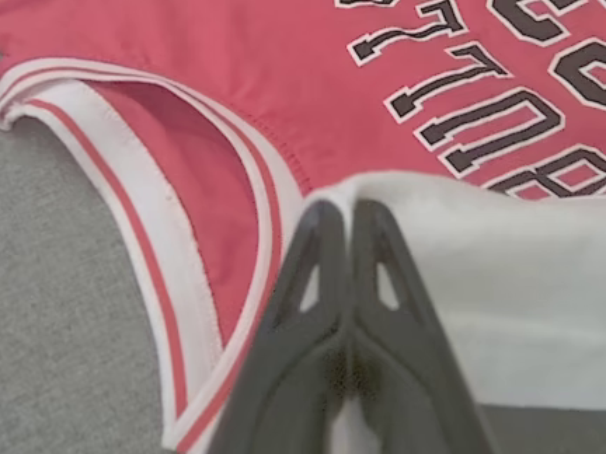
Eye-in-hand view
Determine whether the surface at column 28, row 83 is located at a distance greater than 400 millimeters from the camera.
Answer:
No
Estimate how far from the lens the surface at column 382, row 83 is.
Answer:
Close to 27.4 centimeters.
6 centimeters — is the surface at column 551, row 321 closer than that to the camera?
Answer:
No
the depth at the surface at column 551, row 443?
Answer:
About 22.0 centimeters.
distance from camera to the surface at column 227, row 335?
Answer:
That's 22.1 centimeters.
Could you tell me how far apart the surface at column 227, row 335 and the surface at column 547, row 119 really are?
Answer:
That's roughly 15.3 centimeters.
